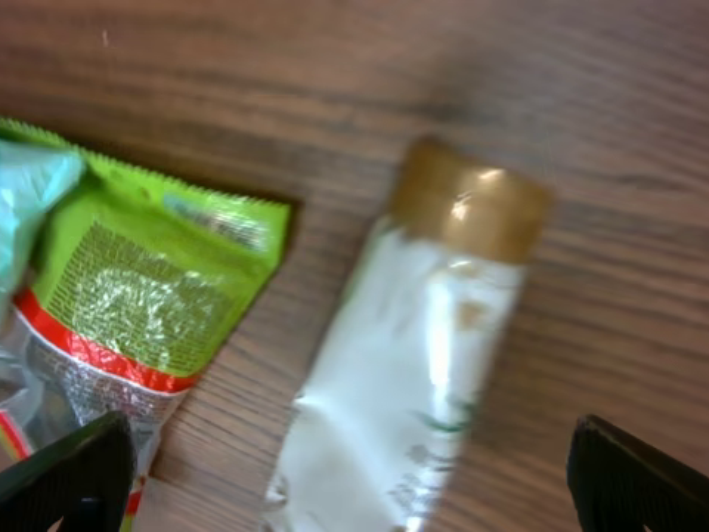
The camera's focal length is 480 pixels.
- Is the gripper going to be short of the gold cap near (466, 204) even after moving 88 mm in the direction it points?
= Nope
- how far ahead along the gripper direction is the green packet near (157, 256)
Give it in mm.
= 89
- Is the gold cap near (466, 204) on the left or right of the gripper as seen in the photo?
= right
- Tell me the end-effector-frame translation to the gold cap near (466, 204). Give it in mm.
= 34 right, then 29 up, then 63 forward
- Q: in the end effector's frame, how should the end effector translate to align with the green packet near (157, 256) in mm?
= 71 left, then 0 up
